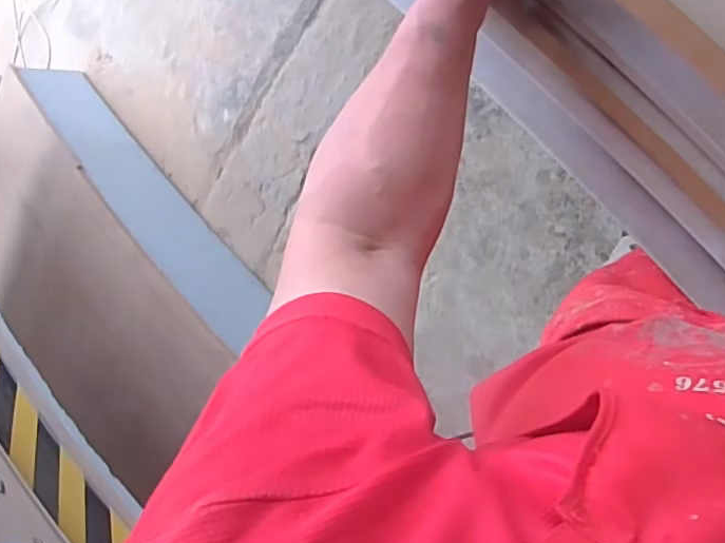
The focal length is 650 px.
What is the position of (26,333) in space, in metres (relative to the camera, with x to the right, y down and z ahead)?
(-1.176, 0.220, 2.030)

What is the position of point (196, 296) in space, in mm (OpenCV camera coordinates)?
(-418, 63, 1595)

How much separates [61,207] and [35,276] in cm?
31.3

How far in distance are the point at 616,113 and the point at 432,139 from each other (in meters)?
0.203

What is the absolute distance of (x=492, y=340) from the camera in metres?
1.533

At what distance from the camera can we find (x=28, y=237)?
1.888m

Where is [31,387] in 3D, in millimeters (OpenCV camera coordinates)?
(-654, 226, 1135)

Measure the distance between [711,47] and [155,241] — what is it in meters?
1.501

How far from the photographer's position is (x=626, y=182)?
54.3cm

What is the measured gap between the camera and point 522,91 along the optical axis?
1.869 feet

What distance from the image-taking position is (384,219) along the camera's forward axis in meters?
0.407

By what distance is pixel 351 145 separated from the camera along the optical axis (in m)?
0.420

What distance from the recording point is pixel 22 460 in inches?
39.79

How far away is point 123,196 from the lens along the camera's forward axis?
1.739 metres

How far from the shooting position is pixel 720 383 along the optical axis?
1.243 ft
